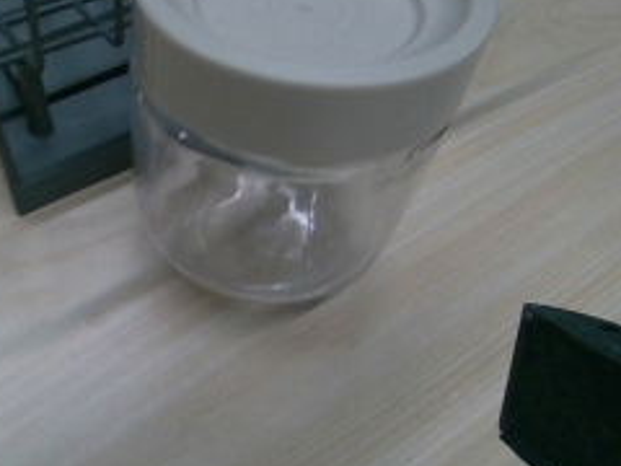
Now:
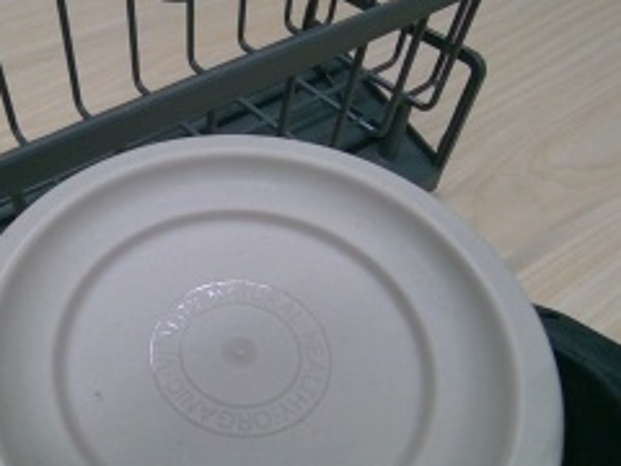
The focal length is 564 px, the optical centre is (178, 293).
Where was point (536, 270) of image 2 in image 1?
[548, 93]
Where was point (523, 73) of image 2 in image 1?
out of view
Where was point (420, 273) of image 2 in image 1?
out of view
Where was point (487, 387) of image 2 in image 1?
out of view
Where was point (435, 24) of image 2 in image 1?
out of view
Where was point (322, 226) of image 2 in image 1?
out of view
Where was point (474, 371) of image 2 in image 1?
out of view
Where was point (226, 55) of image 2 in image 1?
out of view
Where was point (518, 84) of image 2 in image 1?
out of view
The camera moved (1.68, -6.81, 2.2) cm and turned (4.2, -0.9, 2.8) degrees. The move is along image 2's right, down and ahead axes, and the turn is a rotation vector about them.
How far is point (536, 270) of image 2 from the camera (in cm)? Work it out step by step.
In image 1: (548, 93)
Lens distortion: small
With the camera's turn undone = (548, 93) rotated by (-4.2, 0.9, -2.8) degrees = (543, 119)
Disparity in y = 119 − 270 = -151 px
Pixels from centre = 119 − 293 = -174 px
Depth = (focal length × move down − pixels from centre × move ahead) ÷ disparity = (564 × (-6.81) − (-174) × 2.2) ÷ (-151) = (-3840.84 − (-382.8)) ÷ (-151) = -3458.04 ÷ (-151) = 22.9 cm
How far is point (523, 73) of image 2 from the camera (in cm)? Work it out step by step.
In image 1: out of view, so can't triangulate
Depth ≈ 31.2 cm
